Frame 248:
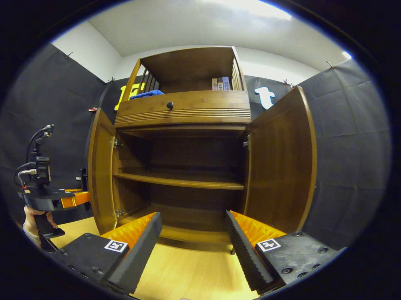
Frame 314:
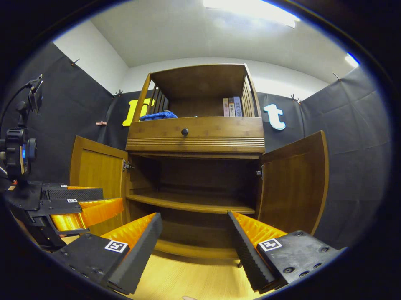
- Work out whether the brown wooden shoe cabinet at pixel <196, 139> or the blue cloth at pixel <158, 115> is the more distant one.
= blue cloth
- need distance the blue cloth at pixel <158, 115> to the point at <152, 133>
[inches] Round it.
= 5
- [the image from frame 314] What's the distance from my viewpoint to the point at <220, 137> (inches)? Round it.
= 18
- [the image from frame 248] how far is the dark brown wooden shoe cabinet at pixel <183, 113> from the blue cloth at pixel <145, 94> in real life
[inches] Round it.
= 10
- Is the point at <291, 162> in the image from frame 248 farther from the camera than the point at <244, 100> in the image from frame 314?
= no
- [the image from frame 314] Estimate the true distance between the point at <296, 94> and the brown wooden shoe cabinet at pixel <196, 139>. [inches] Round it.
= 55
